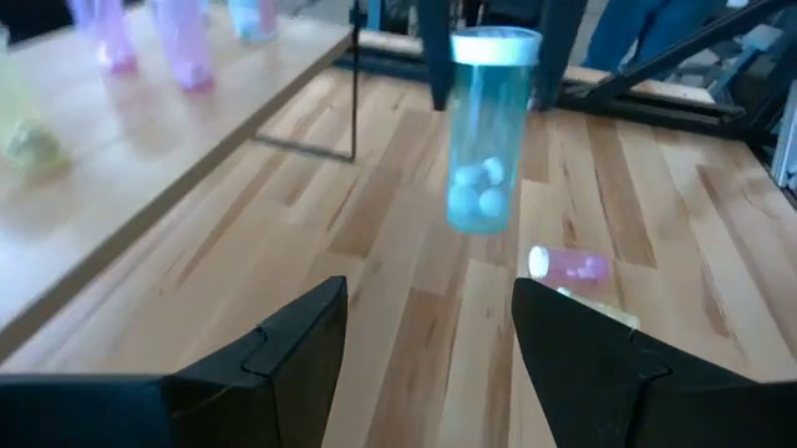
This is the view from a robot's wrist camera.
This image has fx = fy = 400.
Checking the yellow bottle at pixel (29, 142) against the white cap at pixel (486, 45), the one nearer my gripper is the white cap.
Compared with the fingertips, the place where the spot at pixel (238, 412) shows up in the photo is lower.
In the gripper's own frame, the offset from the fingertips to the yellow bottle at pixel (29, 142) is 7.2 inches to the left, 1.2 inches up and 3.5 inches forward.
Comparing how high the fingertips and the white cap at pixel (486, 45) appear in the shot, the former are lower.
